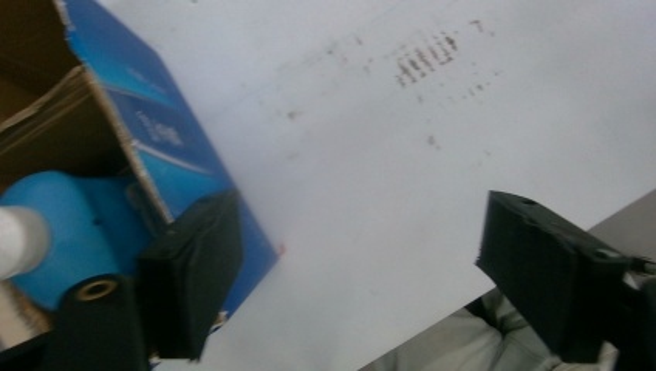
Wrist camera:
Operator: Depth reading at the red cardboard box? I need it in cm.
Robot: Can't see any red cardboard box.
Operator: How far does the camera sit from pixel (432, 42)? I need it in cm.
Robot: 34.4 cm.
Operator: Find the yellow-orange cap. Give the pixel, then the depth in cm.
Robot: Yellow-orange cap not visible.
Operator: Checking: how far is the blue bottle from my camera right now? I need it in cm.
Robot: 17.3 cm.
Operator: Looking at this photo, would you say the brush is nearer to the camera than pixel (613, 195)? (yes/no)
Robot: Not in view.
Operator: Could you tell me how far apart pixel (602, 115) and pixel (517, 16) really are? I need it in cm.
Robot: 13.5 cm.
